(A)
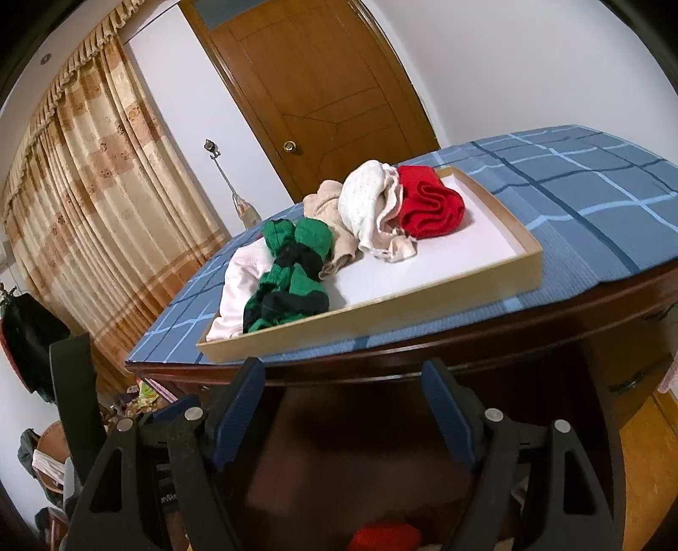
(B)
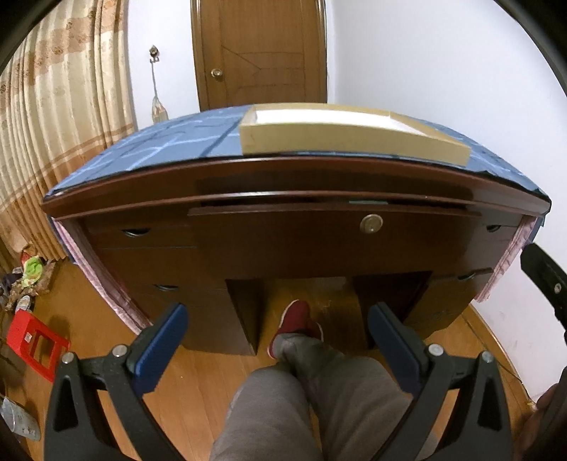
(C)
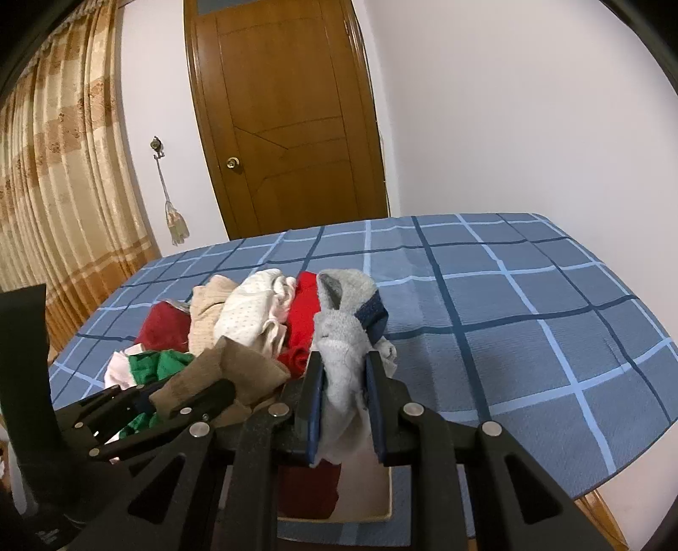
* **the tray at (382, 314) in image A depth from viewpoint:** 6.7 inches
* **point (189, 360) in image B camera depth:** 30.6 inches
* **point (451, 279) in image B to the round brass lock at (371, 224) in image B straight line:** 15.4 inches
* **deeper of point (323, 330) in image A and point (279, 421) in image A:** Point (279, 421) in image A
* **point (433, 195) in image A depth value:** 8.7 inches
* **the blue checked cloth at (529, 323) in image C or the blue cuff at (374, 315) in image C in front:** The blue cuff
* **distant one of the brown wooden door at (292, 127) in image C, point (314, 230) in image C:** The brown wooden door at (292, 127) in image C
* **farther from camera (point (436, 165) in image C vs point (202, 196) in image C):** Point (202, 196) in image C
